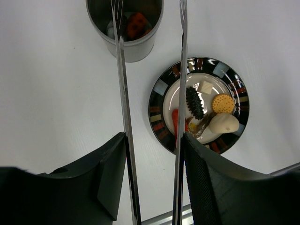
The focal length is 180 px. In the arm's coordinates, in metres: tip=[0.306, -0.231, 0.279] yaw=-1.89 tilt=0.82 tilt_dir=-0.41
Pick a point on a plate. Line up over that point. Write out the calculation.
Plate: at (157, 93)
Spot straight below the gripper: (144, 115)
Gap right in the image ≈ 0.028 m
Gap up in the image ≈ 0.048 m
Image right, in the arm's axes = (cos(yaw), sin(yaw)) = (cos(-1.89), sin(-1.89)) = (-0.314, -0.949)
Image up, in the arm's axes = (-sin(yaw), cos(yaw)) = (0.949, -0.314)
Move = gap right × image right + gap up × image up = 0.028 × (-0.314, -0.949) + 0.048 × (0.949, -0.314) = (0.037, -0.042) m
Goal = tip + move = (0.306, -0.231) + (0.037, -0.042) = (0.343, -0.273) m
Distance to move = √(0.037² + (-0.042)²) = 0.056 m
Lined up before moving (within 0.02 m)? 0.056 ≥ 0.02, so no
